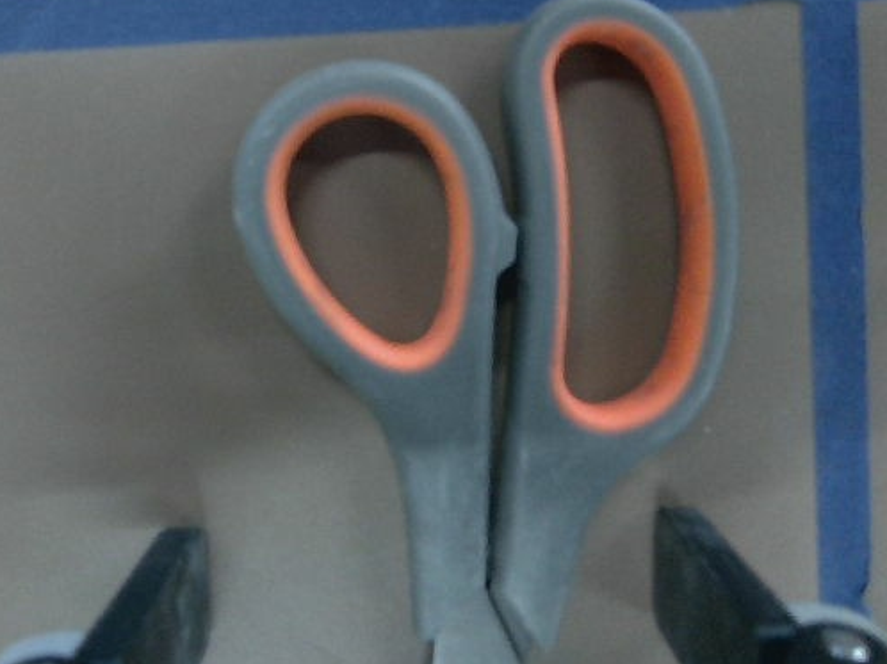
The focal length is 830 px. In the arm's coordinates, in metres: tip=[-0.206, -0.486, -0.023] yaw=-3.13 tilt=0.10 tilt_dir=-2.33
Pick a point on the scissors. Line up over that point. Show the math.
Scissors: pixel (499, 511)
Where the gripper would land: (425, 540)
Error right in the picture ≈ 0.009 m
Error up in the picture ≈ 0.014 m
Picture right, in the arm's axes = (cos(yaw), sin(yaw)) = (cos(-3.13), sin(-3.13)) = (-1.000, -0.012)
Picture up, in the arm's axes = (-sin(yaw), cos(yaw)) = (0.012, -1.000)
Move = error right * picture right + error up * picture up = 0.009 * (-1.000, -0.012) + 0.014 * (0.012, -1.000) = (-0.009, -0.014) m
New position = tip + move = (-0.206, -0.486) + (-0.009, -0.014) = (-0.215, -0.500) m
Length of the move = sqrt((-0.009)^2 + (-0.014)^2) = 0.017 m
Lined up to begin with (within 0.02 m)? 0.017 < 0.02, so yes
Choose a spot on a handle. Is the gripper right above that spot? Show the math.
Handle: pixel (570, 445)
Where the gripper would land: (425, 540)
Error right in the picture ≈ 0.020 m
Error up in the picture ≈ 0.026 m
Picture right, in the arm's axes = (cos(yaw), sin(yaw)) = (cos(-3.13), sin(-3.13)) = (-1.000, -0.012)
Picture up, in the arm's axes = (-sin(yaw), cos(yaw)) = (0.012, -1.000)
Move = error right * picture right + error up * picture up = 0.020 * (-1.000, -0.012) + 0.026 * (0.012, -1.000) = (-0.020, -0.026) m
New position = tip + move = (-0.206, -0.486) + (-0.020, -0.026) = (-0.226, -0.512) m
Length of the move = sqrt((-0.020)^2 + (-0.026)^2) = 0.033 m
Lined up (within 0.02 m)? 0.033 >= 0.02, so no
